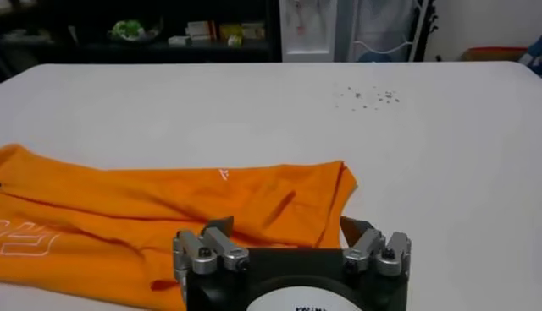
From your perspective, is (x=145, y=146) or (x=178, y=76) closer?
(x=145, y=146)

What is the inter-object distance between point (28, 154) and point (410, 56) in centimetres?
169.9

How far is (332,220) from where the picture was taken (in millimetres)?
318

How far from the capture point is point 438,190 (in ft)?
1.138

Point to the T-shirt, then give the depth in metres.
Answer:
[170, 204], 0.347 metres

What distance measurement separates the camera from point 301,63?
65.2 centimetres

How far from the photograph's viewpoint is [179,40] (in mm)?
1841

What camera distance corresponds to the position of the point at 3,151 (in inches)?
17.56

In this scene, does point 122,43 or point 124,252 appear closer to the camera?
point 124,252

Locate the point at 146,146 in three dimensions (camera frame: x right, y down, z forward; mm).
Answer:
(-208, -22, 457)

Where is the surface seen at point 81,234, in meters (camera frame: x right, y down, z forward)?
(-0.228, 0.089, 0.328)

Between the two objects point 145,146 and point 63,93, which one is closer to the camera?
point 145,146

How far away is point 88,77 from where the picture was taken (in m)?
0.682

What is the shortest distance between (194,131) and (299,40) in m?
1.298

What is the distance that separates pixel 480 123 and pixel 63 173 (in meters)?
0.648

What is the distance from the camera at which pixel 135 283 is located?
0.910 feet

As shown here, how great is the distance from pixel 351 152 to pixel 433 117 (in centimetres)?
16.9

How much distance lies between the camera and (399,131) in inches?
17.35
